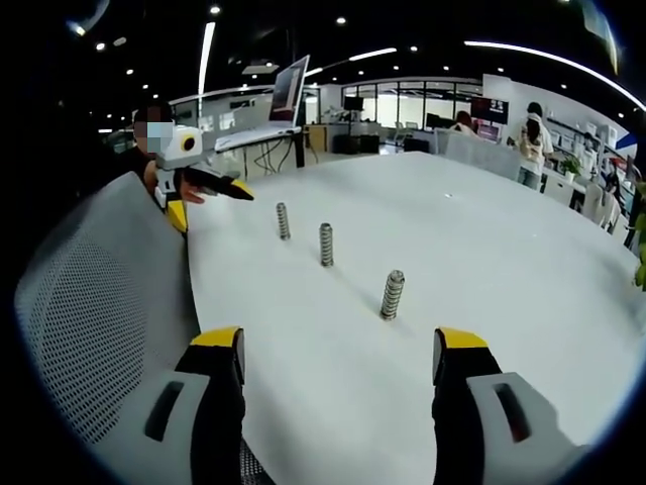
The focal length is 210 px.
Measured from the camera, point 328,289 sits behind point 209,344 by 180 mm.
The distance between the camera and point 387,138 comes out to 4911 mm.
Judging by eye, point 448,96 is 3868 mm from the camera.
Point 209,344 and point 370,289 sit about 201 mm from each other.
Relative to the camera, point 417,305 sits at a depth of 218 mm.
